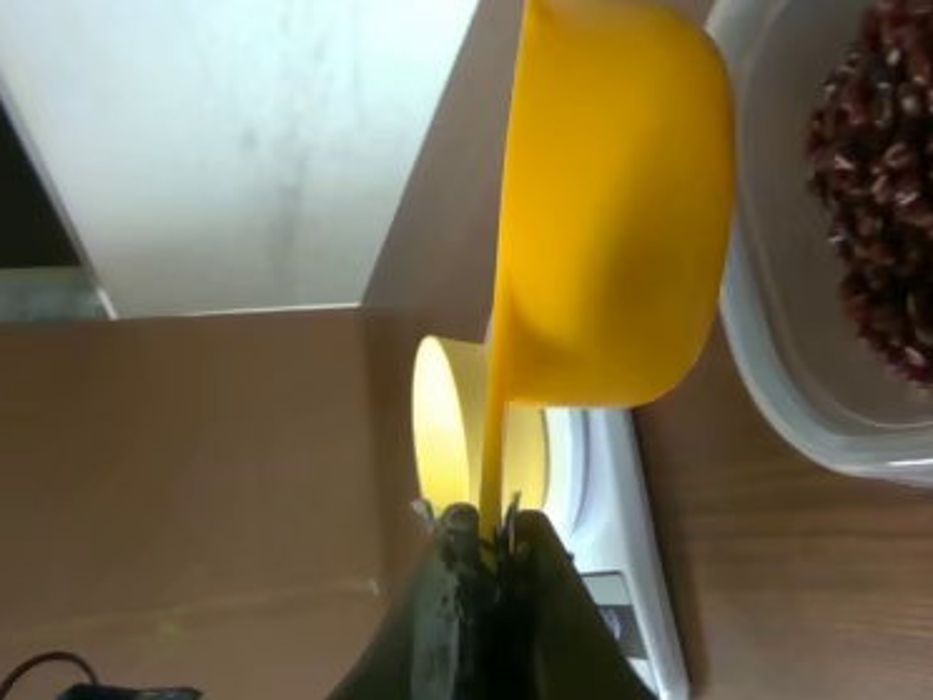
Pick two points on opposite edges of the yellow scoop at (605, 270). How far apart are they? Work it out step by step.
Actual span ≈ 3.0 cm
Endpoints: (499, 255), (717, 287)
Span in the image = √((717 − 499)² + (287 − 255)²) = 220 px
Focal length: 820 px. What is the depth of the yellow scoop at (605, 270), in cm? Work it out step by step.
Depth = focal length × actual span / span in the image = 820 × 3.0 / 220 = 11.2 cm
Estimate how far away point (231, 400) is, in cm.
121.4
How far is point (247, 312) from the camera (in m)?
1.269
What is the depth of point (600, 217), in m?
0.107
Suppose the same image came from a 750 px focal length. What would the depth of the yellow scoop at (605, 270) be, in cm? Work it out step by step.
Depth = focal length × actual span / span in the image = 750 × 3.0 / 220 = 10.2 cm
